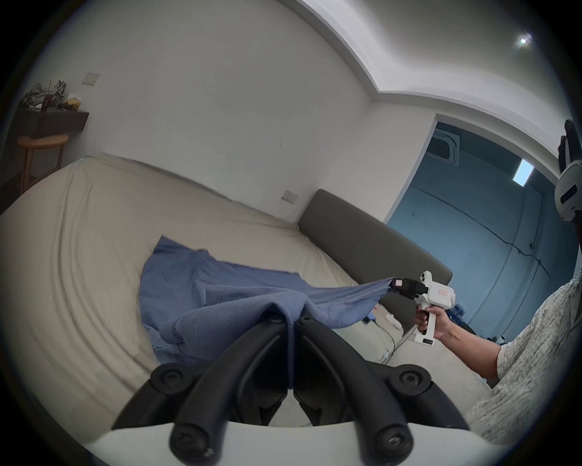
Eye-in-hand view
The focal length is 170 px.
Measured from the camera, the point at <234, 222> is 101 centimetres away.
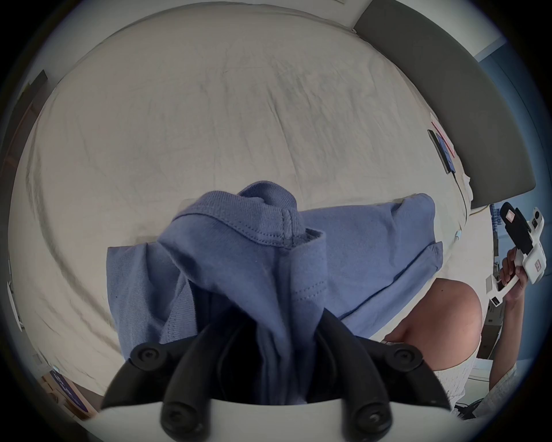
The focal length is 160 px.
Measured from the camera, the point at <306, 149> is 17 centimetres away.
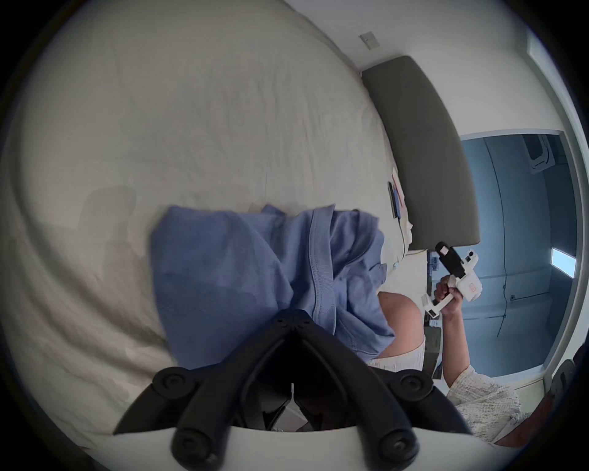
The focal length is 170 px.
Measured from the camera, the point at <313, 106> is 28 centimetres away.
